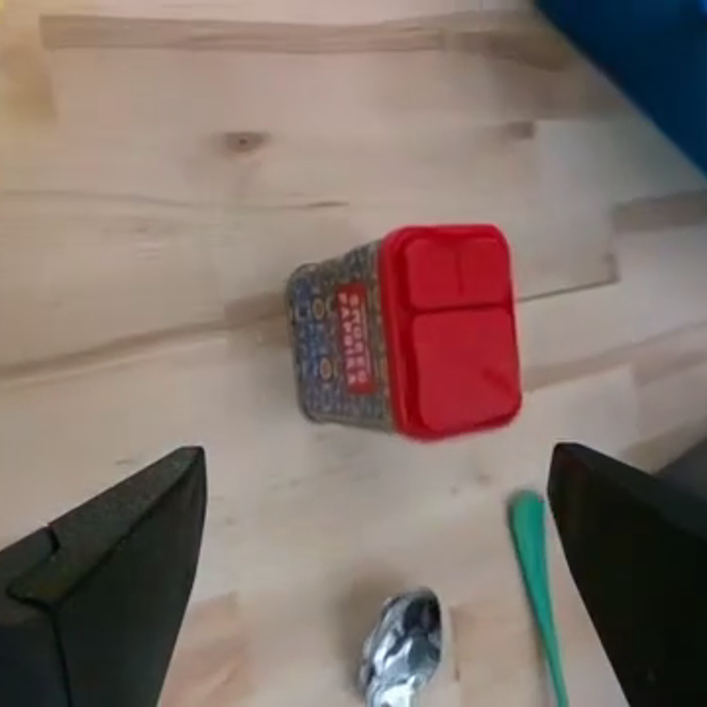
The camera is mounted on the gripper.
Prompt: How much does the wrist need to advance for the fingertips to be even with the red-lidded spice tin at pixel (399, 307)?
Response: Around 0.086 meters to go.

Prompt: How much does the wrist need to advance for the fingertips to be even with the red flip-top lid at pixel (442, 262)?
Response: Around 0.095 meters to go.

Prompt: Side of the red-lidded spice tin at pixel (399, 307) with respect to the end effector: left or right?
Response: Right.

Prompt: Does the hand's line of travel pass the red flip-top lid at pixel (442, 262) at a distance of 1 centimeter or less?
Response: No.

